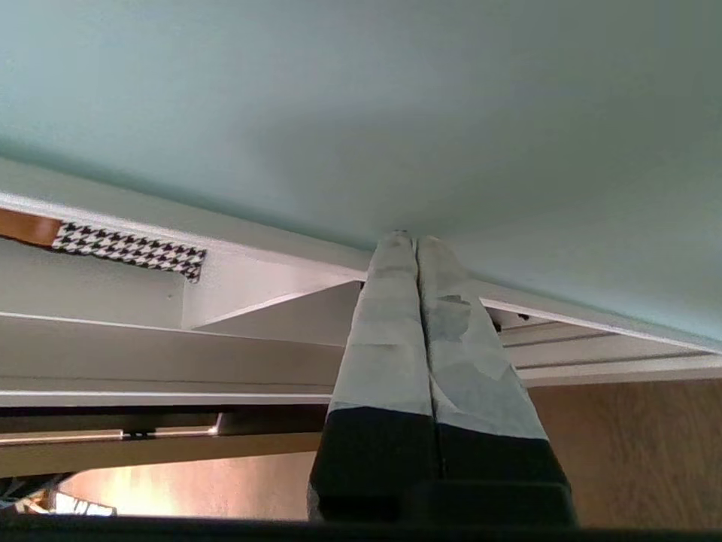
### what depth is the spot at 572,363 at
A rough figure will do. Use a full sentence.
In camera coordinates, the spot at 572,363 has a depth of 0.80 m.

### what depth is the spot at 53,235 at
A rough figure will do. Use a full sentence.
In camera coordinates, the spot at 53,235 has a depth of 0.70 m.

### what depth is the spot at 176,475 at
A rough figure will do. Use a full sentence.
In camera coordinates, the spot at 176,475 has a depth of 2.00 m.

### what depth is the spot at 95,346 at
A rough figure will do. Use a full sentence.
In camera coordinates, the spot at 95,346 has a depth of 0.79 m.

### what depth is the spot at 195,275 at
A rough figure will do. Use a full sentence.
In camera coordinates, the spot at 195,275 has a depth of 0.84 m.

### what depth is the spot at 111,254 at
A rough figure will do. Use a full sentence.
In camera coordinates, the spot at 111,254 has a depth of 0.75 m.

